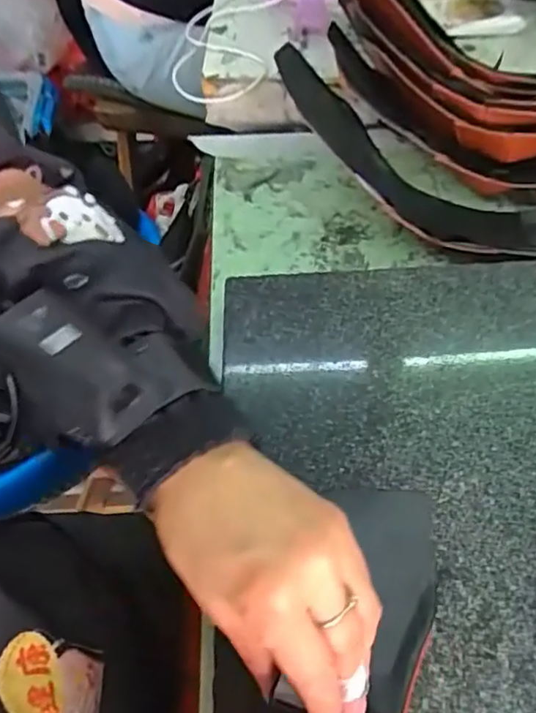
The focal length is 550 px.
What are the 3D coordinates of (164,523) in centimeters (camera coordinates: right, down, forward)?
(-4.0, 6.9, 22.3)

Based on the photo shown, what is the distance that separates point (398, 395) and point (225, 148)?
0.345 meters

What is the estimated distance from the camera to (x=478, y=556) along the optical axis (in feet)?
0.899

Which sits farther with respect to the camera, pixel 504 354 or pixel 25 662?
pixel 504 354

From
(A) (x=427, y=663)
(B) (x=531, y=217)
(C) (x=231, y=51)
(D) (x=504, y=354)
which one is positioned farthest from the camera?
(C) (x=231, y=51)

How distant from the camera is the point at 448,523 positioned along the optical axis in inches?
11.36

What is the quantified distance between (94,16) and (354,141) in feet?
2.602

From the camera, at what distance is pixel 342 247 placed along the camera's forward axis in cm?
48.4

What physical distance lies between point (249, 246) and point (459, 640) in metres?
0.354

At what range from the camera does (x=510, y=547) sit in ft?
0.903

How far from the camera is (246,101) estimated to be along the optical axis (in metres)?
0.624

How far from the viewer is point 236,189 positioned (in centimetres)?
54.7

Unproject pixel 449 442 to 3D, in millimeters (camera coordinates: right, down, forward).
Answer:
(112, 53, 322)

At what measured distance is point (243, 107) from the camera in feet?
2.058

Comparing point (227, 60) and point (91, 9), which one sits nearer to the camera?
point (227, 60)

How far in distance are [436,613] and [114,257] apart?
0.231 m

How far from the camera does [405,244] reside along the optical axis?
0.479 m

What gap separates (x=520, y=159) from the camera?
0.510 meters

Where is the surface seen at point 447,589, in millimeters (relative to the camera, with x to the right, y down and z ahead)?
(95, 124, 265)

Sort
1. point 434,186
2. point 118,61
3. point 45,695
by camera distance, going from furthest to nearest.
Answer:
point 118,61
point 434,186
point 45,695

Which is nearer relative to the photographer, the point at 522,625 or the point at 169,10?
the point at 522,625

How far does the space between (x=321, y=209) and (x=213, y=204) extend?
0.309ft

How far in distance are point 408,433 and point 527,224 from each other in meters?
0.238
